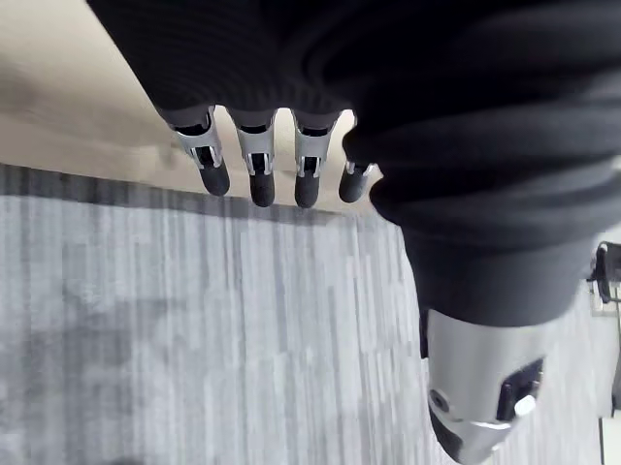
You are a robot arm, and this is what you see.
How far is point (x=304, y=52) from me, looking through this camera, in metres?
roughly 0.057 metres
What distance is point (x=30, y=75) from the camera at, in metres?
roughly 0.195 metres
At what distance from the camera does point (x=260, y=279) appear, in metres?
roughly 0.707 metres
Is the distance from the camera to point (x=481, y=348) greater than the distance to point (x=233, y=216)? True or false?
false
